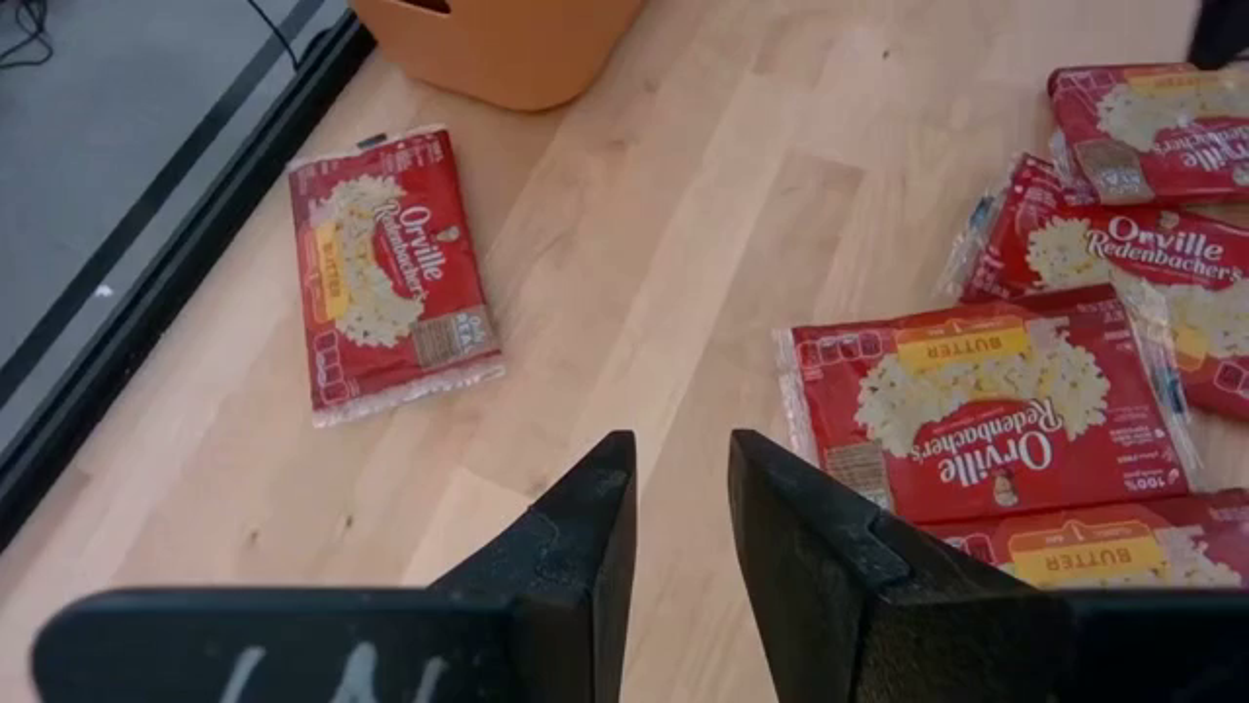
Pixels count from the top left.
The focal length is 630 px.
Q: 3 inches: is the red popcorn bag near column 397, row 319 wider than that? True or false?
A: true
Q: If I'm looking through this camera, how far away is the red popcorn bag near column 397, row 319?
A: It's 13.6 inches away.
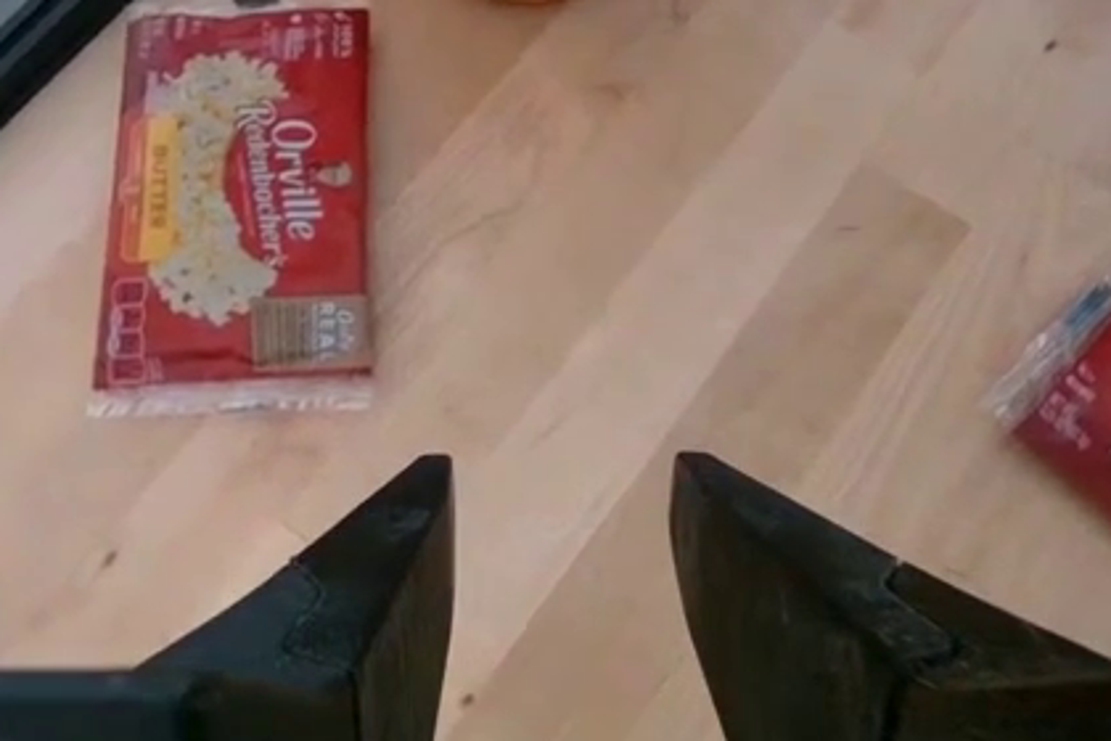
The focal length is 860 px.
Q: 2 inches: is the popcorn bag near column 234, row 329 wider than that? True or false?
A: true
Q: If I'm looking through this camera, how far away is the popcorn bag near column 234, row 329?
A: It's 12.5 inches away.
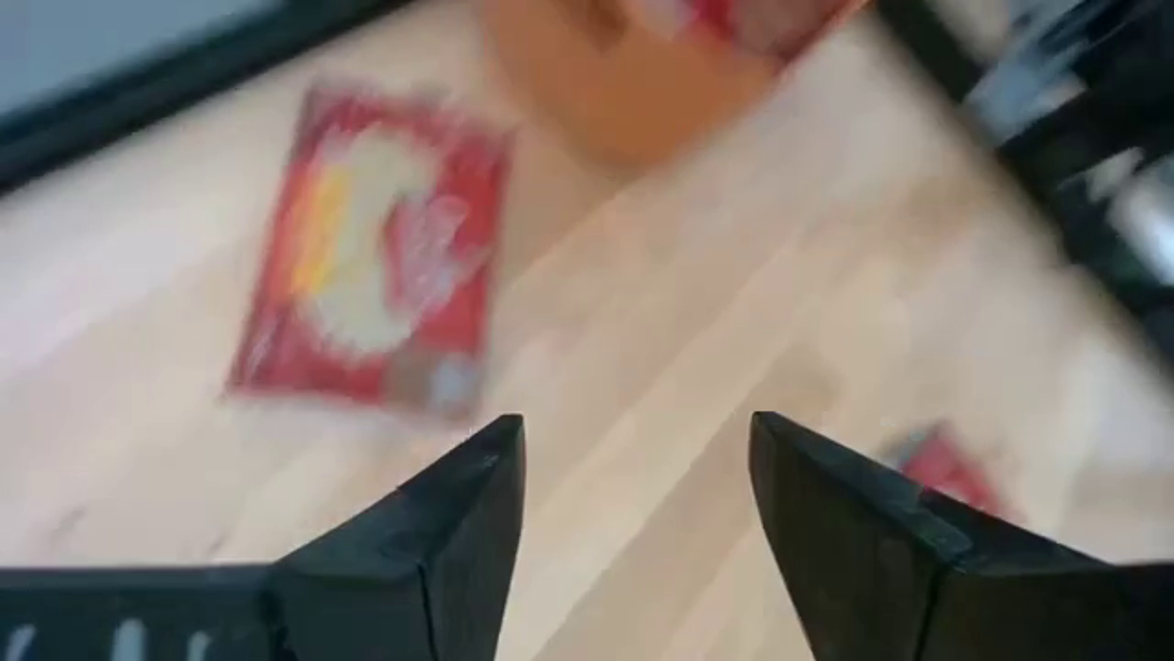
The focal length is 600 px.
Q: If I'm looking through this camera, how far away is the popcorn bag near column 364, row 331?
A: It's 10.7 inches away.
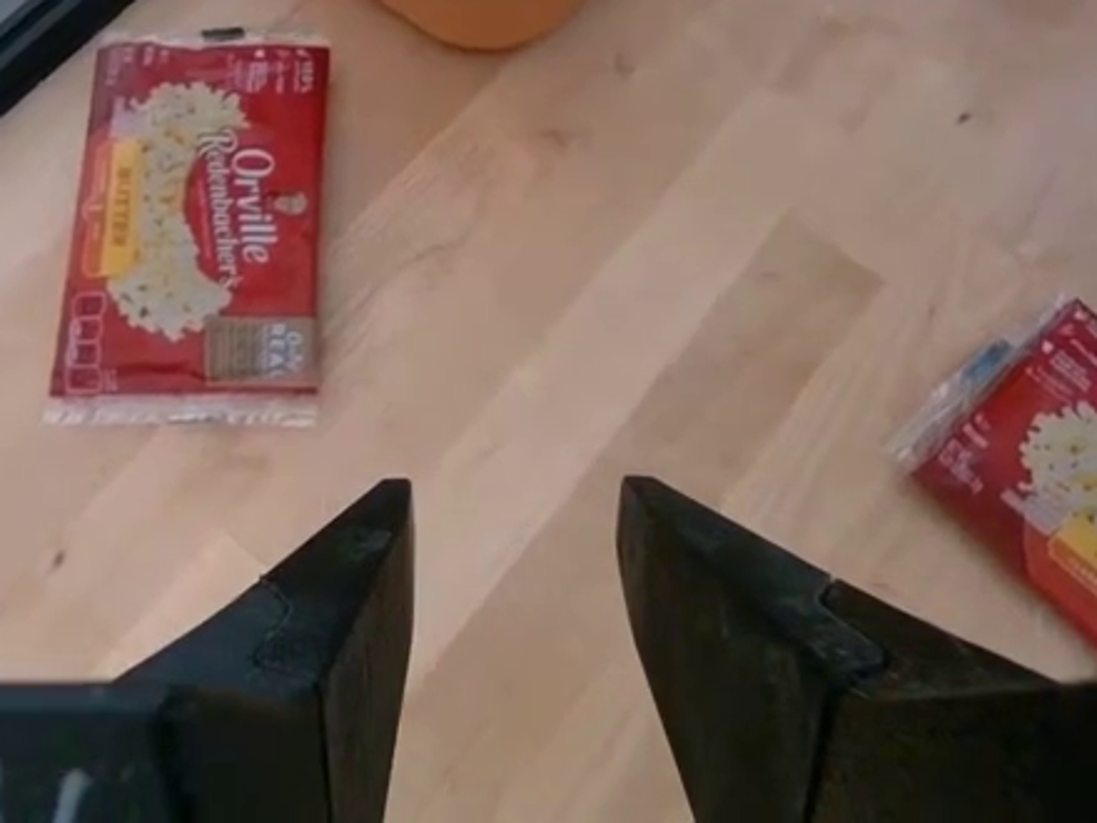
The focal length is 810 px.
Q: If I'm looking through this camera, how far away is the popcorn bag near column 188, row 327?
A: It's 12.5 inches away.
